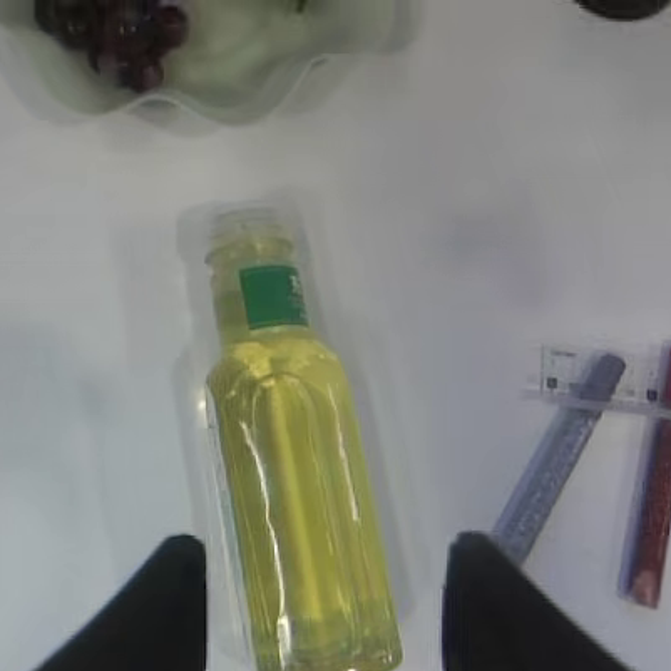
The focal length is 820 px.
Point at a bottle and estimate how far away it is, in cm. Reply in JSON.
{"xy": [302, 517], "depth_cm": 33.1}
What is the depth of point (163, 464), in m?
0.382
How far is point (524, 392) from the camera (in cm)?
41.0
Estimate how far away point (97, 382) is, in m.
0.385
